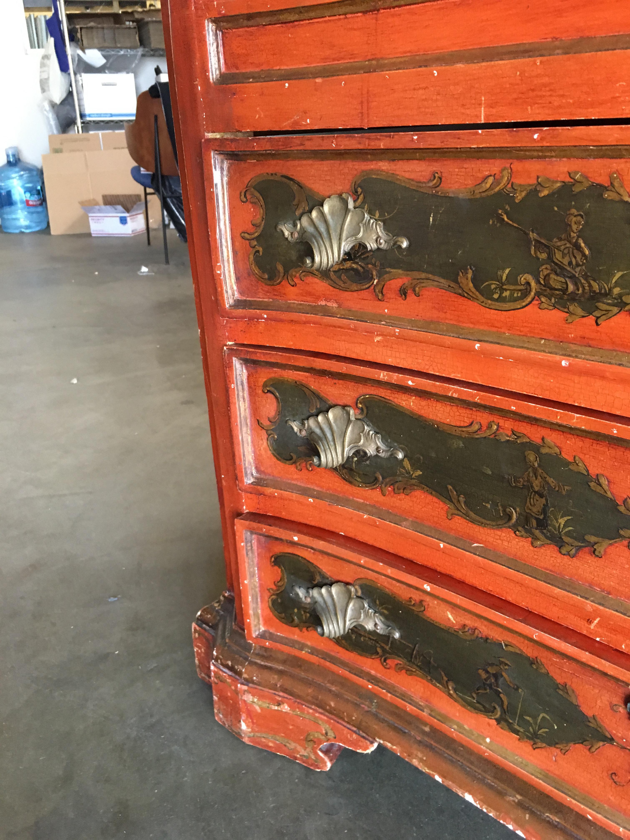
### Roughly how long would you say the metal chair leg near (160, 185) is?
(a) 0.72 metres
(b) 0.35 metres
a

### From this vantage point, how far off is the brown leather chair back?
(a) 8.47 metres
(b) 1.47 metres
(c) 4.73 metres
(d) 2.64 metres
c

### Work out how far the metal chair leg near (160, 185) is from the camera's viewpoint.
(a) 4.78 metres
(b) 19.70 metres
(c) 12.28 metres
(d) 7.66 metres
a

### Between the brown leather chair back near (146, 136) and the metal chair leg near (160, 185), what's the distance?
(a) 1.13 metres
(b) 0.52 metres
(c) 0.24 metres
c

